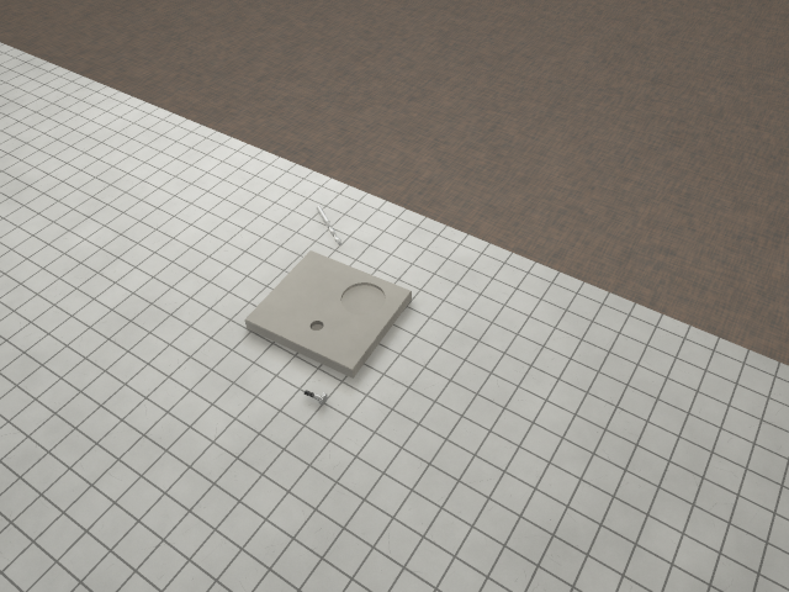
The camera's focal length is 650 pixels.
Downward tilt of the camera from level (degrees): 47
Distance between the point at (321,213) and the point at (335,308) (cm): 14.3
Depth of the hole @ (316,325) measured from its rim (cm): 0.5
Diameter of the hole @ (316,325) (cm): 1.2
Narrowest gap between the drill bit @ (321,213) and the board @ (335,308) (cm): 2.9
